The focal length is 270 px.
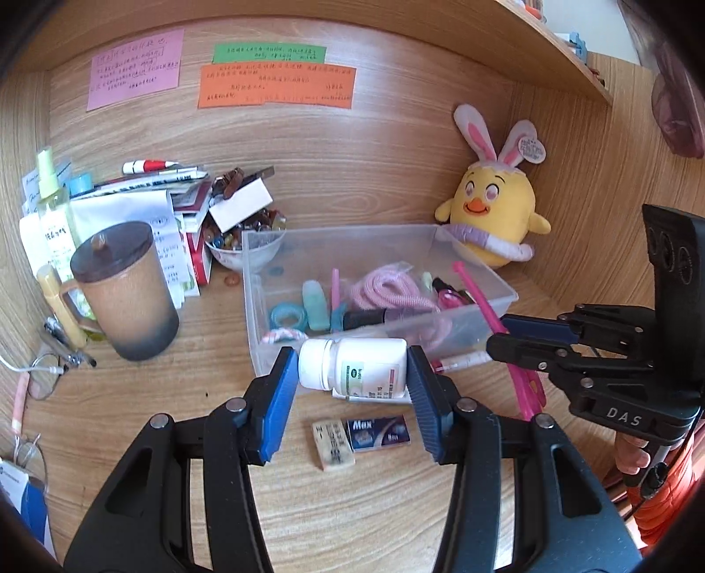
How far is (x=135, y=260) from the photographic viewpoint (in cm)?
16.0

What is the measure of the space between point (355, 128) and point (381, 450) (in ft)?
1.28

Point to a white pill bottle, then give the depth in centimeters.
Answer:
(352, 363), 11.2 centimeters

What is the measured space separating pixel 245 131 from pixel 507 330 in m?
0.36

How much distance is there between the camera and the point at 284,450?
173mm

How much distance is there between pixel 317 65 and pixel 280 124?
9.7 cm

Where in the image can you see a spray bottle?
(53, 206)

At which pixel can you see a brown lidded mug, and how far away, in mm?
(125, 290), 161 mm

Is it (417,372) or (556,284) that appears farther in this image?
(556,284)

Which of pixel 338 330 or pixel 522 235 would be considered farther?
pixel 522 235

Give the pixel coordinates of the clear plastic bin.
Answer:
(260,308)

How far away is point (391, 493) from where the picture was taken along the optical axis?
15.3 cm

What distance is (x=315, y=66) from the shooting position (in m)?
0.27

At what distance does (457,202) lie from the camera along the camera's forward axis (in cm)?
41.8

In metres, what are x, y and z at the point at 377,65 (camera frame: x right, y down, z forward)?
(0.036, -0.309, 0.288)

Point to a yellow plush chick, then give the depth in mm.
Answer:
(495, 216), 353 mm

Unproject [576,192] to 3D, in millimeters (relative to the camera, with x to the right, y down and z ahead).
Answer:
(357, -147, 302)

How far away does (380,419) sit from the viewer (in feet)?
0.65

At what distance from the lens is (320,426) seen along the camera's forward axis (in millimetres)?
185

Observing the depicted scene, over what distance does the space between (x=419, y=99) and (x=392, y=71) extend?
64mm

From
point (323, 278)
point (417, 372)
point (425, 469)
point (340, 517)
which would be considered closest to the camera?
point (417, 372)

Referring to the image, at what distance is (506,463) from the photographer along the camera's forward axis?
0.557 ft

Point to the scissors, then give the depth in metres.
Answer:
(524, 378), 0.138 metres
